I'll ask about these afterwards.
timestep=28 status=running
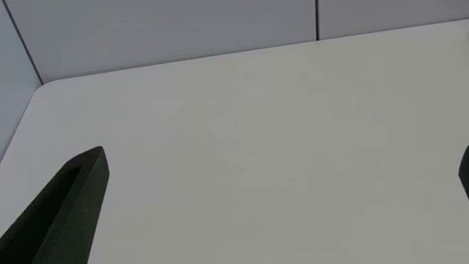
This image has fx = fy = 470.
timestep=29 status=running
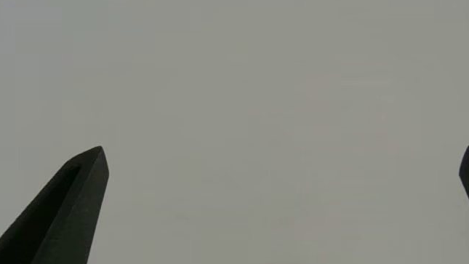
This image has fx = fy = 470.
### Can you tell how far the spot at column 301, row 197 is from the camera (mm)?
248 mm.

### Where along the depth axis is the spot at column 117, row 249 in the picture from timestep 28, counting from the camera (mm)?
423 mm.

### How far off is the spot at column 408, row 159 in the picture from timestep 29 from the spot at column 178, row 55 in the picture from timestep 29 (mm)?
202 mm.

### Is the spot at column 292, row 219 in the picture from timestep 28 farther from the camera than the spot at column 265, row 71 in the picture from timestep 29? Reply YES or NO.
YES.

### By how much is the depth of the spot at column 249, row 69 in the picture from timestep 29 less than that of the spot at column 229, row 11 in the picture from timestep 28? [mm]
302 mm.

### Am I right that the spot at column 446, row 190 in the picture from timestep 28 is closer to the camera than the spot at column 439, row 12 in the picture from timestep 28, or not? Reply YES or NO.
YES.

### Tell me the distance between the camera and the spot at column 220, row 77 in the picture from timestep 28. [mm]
646 mm.

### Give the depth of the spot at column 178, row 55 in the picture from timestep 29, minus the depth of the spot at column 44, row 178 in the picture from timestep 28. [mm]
-143 mm.

